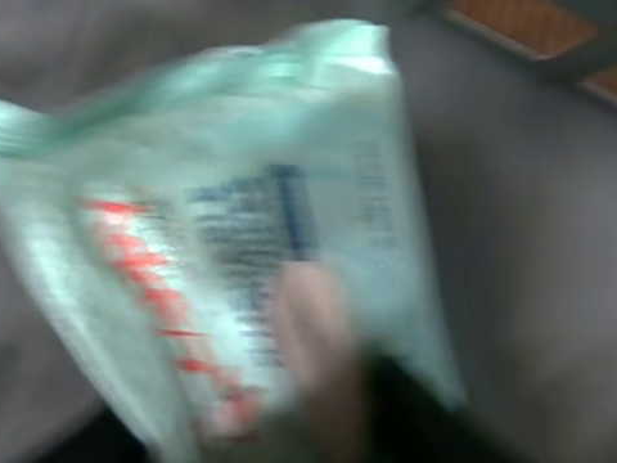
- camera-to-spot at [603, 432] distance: 13cm
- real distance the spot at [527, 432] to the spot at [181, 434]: 10cm
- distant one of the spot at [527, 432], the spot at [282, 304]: the spot at [527, 432]
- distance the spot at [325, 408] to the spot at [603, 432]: 10cm
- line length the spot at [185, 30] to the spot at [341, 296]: 7cm
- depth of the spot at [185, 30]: 9cm
